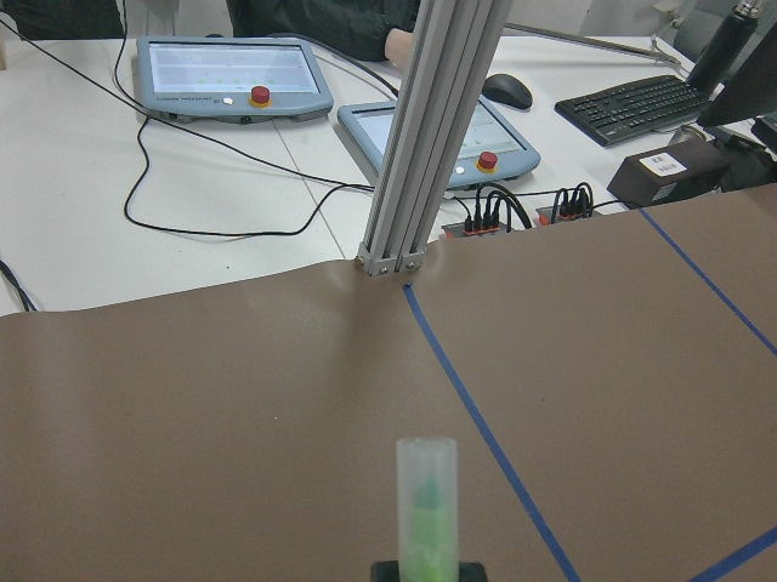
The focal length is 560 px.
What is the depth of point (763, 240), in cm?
80.3
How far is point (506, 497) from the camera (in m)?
0.47
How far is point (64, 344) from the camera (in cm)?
47.3
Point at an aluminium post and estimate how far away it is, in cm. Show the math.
Location: (420, 132)
Edge pixels: (393, 121), (460, 144)
Size in the image = √((460 − 393)² + (144 − 121)²) = 71 px
Actual size ≈ 6.5 cm
Distance = focal length × actual size ÷ size in the image = 560 × 6.5 ÷ 71 = 51.3 cm
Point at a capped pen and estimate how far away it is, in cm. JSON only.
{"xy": [427, 505], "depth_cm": 14.9}
